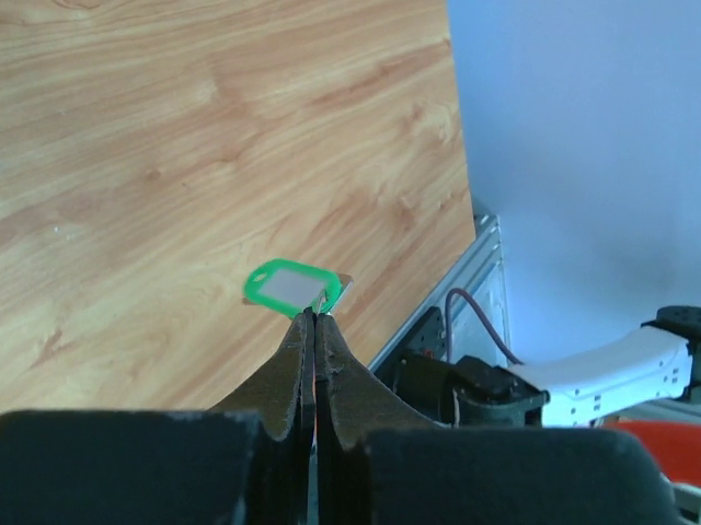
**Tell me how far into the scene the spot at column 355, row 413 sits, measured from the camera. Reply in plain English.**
In this image, the depth of the spot at column 355, row 413 is roughly 0.075 m.

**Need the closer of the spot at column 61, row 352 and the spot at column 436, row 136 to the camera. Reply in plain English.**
Of the spot at column 61, row 352 and the spot at column 436, row 136, the one in front from the camera's view is the spot at column 61, row 352.

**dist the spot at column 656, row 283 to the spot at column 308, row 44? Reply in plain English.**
The spot at column 656, row 283 and the spot at column 308, row 44 are 0.534 m apart.

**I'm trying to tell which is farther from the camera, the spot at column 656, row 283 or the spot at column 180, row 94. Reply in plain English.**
Given the spot at column 656, row 283 and the spot at column 180, row 94, the farther one from the lens is the spot at column 656, row 283.

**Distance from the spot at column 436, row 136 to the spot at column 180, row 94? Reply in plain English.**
The direct distance between the spot at column 180, row 94 and the spot at column 436, row 136 works out to 0.334 m.

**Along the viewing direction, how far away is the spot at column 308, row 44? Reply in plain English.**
The camera sees the spot at column 308, row 44 at a depth of 0.367 m.

